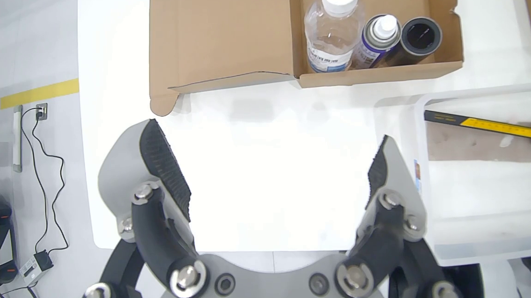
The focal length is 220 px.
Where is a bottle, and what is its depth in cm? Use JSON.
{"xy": [335, 20], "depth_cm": 21.0}
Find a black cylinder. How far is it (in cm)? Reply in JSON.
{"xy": [421, 34], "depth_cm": 28.0}
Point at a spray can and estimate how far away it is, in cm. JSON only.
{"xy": [380, 36], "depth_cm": 24.8}
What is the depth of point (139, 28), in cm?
42.6
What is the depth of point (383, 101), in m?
0.346
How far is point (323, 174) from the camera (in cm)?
36.1
